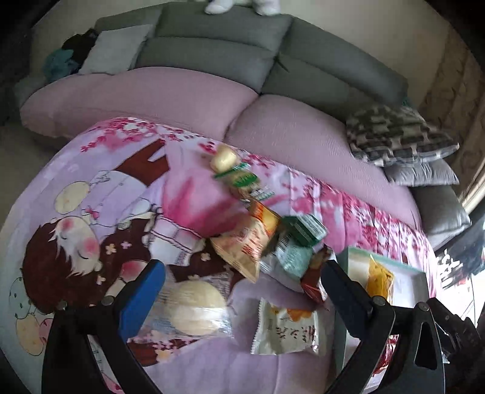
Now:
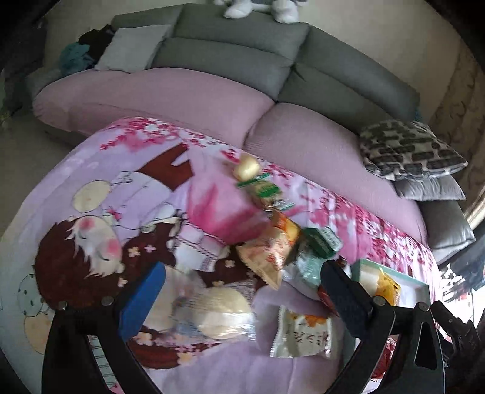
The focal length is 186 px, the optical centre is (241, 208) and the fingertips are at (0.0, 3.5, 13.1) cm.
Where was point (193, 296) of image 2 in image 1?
[164, 291]
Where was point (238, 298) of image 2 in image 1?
[211, 291]
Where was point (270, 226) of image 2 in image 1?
[247, 216]
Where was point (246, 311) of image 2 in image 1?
[220, 305]
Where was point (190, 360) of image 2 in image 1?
[168, 357]
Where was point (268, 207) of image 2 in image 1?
[246, 196]
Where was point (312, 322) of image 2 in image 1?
[295, 316]
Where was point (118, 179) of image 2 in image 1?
[96, 179]
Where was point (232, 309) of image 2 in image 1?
[205, 303]
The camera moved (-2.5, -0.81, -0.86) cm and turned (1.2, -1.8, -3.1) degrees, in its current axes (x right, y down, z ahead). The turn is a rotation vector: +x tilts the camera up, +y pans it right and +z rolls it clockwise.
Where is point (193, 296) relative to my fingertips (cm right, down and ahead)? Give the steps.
Same point in image 1: (164, 291)
Lens distortion: too large to triangulate
Depth by eye ~ 16.3 cm
Right of the camera ~ -4.7 cm
Down from the camera ~ 8.6 cm
From the fingertips = (right, down, depth) - fingertips = (-4.7, 8.6, 16.3) - (0.0, 3.5, 13.1) = (-4.7, 5.1, 3.2) cm
Between the fingers? no
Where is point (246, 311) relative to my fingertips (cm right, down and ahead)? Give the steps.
Same point in image 1: (220, 305)
Lens distortion: too large to triangulate
Depth by eye ~ 15.9 cm
Right of the camera ~ 0.5 cm
Down from the camera ~ 9.8 cm
From the fingertips = (right, down, depth) - fingertips = (0.5, 9.8, 15.9) - (0.0, 3.5, 13.1) = (0.5, 6.3, 2.8) cm
Between the fingers? no
